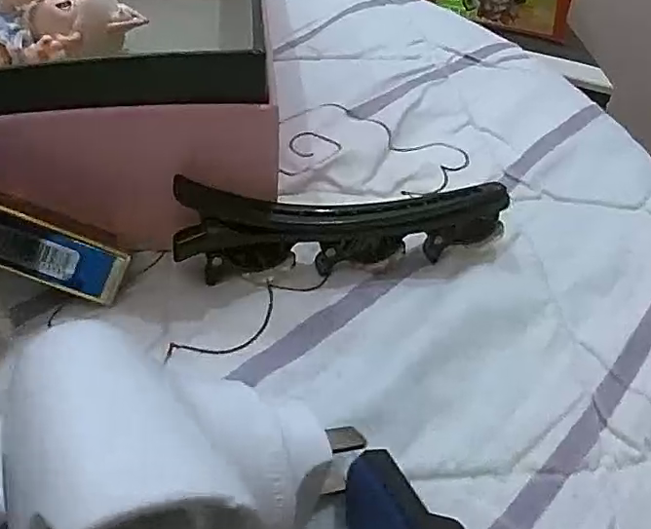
Tell me how far into the scene point <460, 316> sits, measured from the camera.
Answer: 15.5 centimetres
Distance between point <214, 296> and point <516, 39> please
Answer: 113.6 centimetres
i need the depth for point <638, 393>
Answer: 14.3 centimetres
is point <639, 400> nearer to camera compared to point <625, 124>
Yes or no?
Answer: yes
How much more distant than point <74, 510> is point <214, 296>?
Answer: 8.7 centimetres
